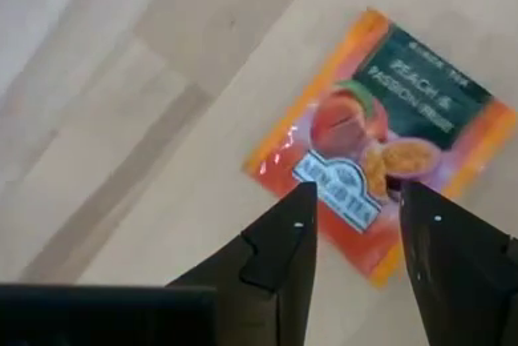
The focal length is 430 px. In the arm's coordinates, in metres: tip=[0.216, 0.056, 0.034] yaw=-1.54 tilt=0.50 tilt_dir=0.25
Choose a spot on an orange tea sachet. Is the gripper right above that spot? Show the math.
Orange tea sachet: at (383, 143)
Going straight down, the gripper lands at: (349, 197)
Gap right in the image ≈ 0.012 m
Gap up in the image ≈ 0.019 m
Image right, in the arm's axes = (cos(yaw), sin(yaw)) = (cos(-1.54), sin(-1.54)) = (0.031, -1.000)
Image up, in the arm's axes = (-sin(yaw), cos(yaw)) = (1.000, 0.031)
Move = gap right · image right + gap up · image up = 0.012 · (0.031, -1.000) + 0.019 · (1.000, 0.031) = (0.019, -0.011) m
Target = tip + move = (0.216, 0.056) + (0.019, -0.011) = (0.235, 0.045) m
Distance to move = √(0.019² + (-0.011)²) = 0.022 m
Lined up (within 0.02 m)? 0.022 ≥ 0.02, so no
